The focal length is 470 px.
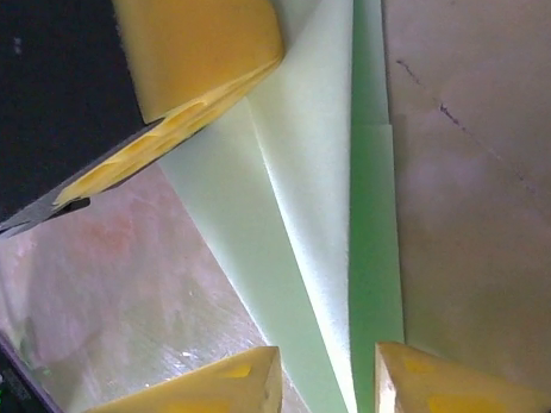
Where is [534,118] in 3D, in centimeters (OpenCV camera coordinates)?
(4.3, -1.5, 7.3)

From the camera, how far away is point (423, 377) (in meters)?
0.074

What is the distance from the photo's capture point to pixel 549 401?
6.4 centimetres

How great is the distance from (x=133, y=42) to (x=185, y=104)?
1.4cm

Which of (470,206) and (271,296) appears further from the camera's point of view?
(271,296)

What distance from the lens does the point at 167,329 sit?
0.613 ft

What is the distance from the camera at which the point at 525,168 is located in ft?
0.249

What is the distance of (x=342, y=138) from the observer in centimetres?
10.4

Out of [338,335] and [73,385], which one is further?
[73,385]

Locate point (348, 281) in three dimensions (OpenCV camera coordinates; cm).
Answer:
(1.8, 1.8, 11.1)

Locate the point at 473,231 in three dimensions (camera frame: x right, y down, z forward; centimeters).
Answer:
(3.8, 0.5, 8.6)

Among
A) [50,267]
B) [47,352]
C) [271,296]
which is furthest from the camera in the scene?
[47,352]

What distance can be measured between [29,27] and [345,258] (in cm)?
7.9

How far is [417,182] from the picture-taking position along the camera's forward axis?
92mm

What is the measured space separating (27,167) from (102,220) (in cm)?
12.6

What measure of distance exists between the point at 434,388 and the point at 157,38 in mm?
76

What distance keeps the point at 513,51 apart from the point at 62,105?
8.0cm

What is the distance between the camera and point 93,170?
0.093 m

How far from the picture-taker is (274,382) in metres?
0.086

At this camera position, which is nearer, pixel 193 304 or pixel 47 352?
pixel 193 304

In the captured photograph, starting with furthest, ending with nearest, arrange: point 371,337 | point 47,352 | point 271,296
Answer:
1. point 47,352
2. point 271,296
3. point 371,337

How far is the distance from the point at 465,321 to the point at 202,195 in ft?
0.290

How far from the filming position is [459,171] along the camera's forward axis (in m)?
0.085
